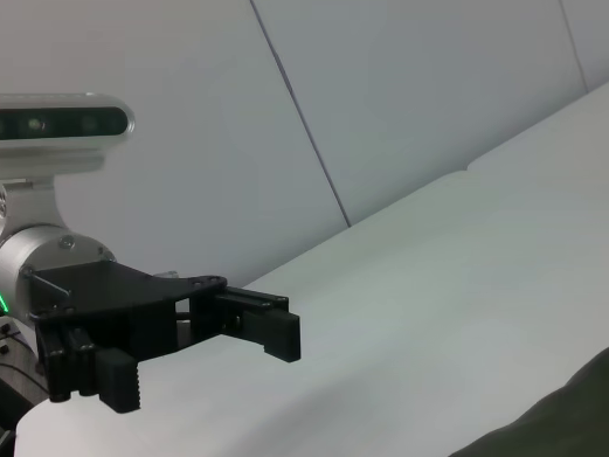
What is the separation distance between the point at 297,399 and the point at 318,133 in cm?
39.1

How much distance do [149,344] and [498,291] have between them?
0.331 metres

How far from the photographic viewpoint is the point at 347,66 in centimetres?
85.0

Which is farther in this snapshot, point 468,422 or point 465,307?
point 465,307

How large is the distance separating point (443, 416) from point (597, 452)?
104 millimetres

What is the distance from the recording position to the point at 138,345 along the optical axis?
335 millimetres

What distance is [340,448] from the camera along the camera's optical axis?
1.554ft

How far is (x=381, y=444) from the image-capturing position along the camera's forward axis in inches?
18.05

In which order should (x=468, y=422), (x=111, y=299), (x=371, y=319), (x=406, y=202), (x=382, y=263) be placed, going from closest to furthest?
(x=111, y=299)
(x=468, y=422)
(x=371, y=319)
(x=382, y=263)
(x=406, y=202)

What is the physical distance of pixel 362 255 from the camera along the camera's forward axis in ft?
2.542

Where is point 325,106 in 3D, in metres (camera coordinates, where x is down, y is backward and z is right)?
(-0.147, -0.853, 0.025)

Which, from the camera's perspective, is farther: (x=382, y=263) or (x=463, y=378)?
(x=382, y=263)

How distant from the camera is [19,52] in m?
0.735

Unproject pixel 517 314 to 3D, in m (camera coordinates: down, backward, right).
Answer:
(0.065, -0.528, 0.159)

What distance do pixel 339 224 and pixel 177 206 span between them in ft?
0.673

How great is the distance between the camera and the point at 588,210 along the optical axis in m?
0.634

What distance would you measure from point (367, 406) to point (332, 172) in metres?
0.419

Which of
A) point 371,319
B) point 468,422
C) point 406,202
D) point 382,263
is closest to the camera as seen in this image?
point 468,422

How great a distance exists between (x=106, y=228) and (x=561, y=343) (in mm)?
521

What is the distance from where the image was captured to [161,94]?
2.591 ft

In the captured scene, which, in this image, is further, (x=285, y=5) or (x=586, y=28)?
(x=586, y=28)

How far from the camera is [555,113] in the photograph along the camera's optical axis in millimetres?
926

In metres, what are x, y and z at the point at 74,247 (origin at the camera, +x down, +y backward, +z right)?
(0.011, -0.408, -0.131)
